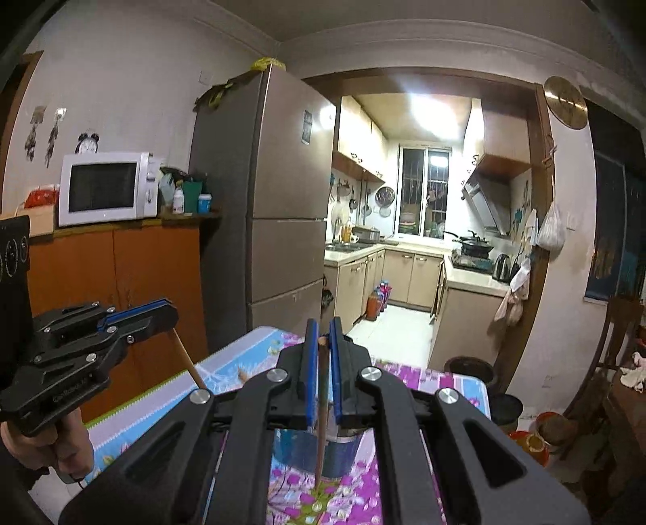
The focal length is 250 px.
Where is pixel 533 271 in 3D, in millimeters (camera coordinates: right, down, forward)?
(1186, 25, 1031)

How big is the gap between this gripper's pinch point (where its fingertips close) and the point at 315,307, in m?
1.317

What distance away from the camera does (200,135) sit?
1.096 meters

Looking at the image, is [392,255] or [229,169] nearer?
[229,169]

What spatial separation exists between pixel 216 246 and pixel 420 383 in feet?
3.255

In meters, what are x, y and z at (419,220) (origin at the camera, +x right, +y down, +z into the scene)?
(1.383, -0.677, 3.382)

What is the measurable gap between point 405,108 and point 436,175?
1.343 metres

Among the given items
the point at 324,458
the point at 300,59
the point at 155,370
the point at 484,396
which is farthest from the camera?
the point at 300,59

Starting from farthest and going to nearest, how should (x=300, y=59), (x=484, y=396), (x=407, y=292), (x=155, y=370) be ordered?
1. (x=407, y=292)
2. (x=300, y=59)
3. (x=155, y=370)
4. (x=484, y=396)

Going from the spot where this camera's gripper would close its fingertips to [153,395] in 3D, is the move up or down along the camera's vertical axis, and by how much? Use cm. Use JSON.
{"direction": "down", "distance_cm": 27.0}

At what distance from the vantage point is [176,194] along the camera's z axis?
2.679 feet

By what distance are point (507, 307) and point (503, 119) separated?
123.4cm

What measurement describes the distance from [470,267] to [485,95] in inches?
55.70

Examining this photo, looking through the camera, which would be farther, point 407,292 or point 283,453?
point 407,292

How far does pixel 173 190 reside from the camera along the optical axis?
86.2cm

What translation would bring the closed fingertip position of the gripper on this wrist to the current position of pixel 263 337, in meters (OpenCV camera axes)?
(-0.202, 0.197, 0.653)

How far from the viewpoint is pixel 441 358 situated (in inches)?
62.67

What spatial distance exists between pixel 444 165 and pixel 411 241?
4.082 feet

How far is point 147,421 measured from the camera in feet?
1.142

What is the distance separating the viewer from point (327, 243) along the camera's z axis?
8.829 ft

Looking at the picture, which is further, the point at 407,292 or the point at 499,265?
the point at 407,292

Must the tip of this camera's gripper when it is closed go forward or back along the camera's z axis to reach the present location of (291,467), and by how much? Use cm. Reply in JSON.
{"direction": "forward", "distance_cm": 19.9}

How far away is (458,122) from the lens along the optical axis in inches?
82.31

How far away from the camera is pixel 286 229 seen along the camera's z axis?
43.08 inches

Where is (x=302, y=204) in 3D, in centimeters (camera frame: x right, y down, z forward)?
(-10.4, -30.1, 116.5)

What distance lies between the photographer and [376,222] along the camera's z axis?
11.497ft

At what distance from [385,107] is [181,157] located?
2078 mm
